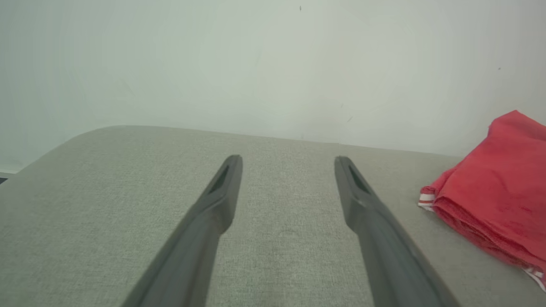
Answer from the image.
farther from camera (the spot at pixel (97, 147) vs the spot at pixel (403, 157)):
the spot at pixel (403, 157)
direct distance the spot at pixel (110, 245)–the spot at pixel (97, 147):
21.7 cm
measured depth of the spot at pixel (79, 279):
19.0 cm
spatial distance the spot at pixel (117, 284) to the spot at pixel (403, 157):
46.6 cm
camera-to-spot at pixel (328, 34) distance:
52.1 cm
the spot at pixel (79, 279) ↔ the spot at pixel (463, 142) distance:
89.7 cm
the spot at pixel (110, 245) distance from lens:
21.7 cm
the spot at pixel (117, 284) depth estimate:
19.0 cm
